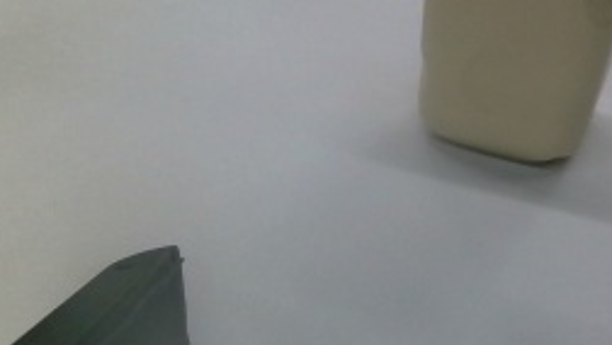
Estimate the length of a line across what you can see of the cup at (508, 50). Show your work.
Physical size ≈ 7.8 cm
Opposite edges: (422, 47), (611, 54)
Size in pixels = √((611 - 422)² + (54 - 47)²) = 189 px
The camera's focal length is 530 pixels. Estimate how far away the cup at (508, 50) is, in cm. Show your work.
Depth = focal length × physical size / size in pixels = 530 × 7.8 / 189 = 21.9 cm
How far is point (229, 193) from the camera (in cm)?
23.9
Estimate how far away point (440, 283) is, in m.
0.198
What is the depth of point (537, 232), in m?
0.219
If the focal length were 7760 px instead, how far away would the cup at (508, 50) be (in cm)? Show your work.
Depth = focal length × physical size / size in pixels = 7760 × 7.8 / 189 = 320.3 cm
